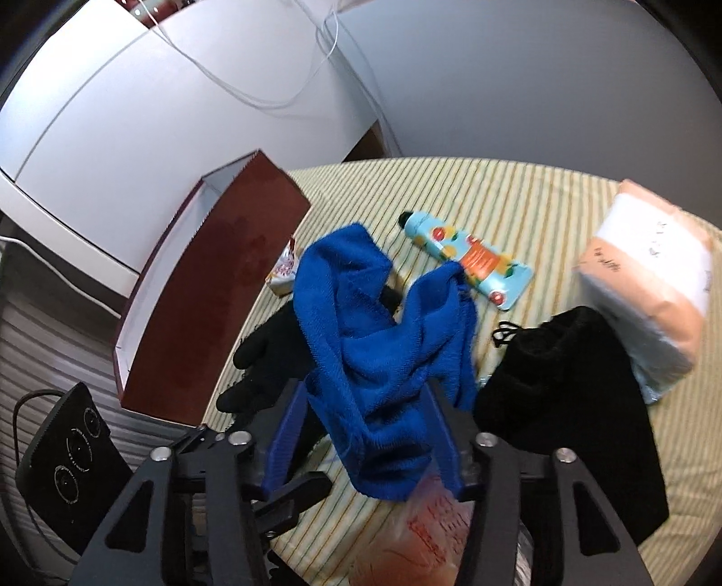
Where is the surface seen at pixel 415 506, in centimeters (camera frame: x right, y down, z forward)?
(2.6, 9.5, 11.1)

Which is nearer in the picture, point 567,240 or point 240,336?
point 567,240

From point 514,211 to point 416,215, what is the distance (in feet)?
0.262

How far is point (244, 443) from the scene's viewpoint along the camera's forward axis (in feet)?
0.233

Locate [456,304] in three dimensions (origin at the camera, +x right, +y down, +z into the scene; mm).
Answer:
(55, -4, 157)

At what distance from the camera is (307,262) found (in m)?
0.178

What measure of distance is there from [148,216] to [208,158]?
0.135 meters

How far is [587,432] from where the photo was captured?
0.082 m

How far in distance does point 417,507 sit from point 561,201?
231 millimetres

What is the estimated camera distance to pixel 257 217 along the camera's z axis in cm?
27.2

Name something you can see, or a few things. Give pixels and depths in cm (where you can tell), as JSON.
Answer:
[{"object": "blue towel cloth", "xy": [361, 360], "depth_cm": 14.4}, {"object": "plastic bag", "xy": [428, 532]}, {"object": "open red-brown box", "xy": [212, 306], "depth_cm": 25.6}, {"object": "black knit glove", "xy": [270, 356], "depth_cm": 21.5}, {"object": "tissue pack", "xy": [649, 280]}, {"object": "printed tube", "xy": [474, 261], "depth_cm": 17.5}]

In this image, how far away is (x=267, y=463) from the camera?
0.223 feet

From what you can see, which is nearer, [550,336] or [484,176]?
[550,336]

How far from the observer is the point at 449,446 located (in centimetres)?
7.7

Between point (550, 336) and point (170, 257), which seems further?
point (170, 257)

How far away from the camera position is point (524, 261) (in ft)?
0.545

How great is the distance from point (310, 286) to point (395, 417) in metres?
0.090

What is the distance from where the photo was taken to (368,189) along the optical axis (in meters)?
0.279
